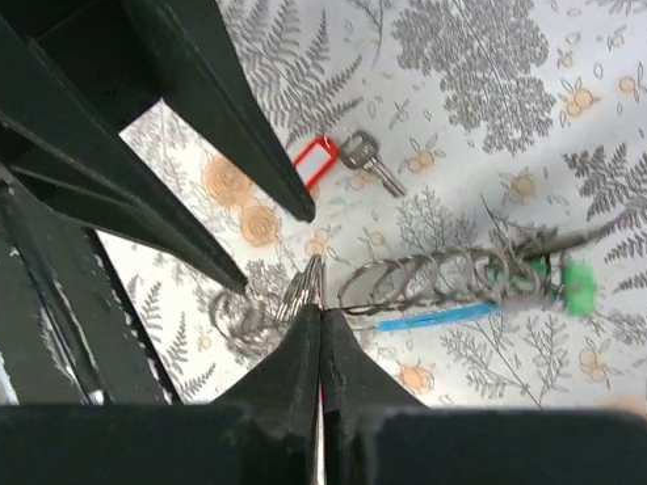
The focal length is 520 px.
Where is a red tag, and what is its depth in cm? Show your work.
Pixel: (318, 156)
Endpoints: (304, 149), (327, 172)
Apparent size = √((327 − 304)² + (172 − 149)²) = 33 px
Physical size ≈ 2.2 cm
Distance from the camera = focal length × physical size ÷ apparent size = 520 × 2.2 ÷ 33 = 34.7 cm
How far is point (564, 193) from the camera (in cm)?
29.7
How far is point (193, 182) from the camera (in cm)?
36.5
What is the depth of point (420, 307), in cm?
31.6
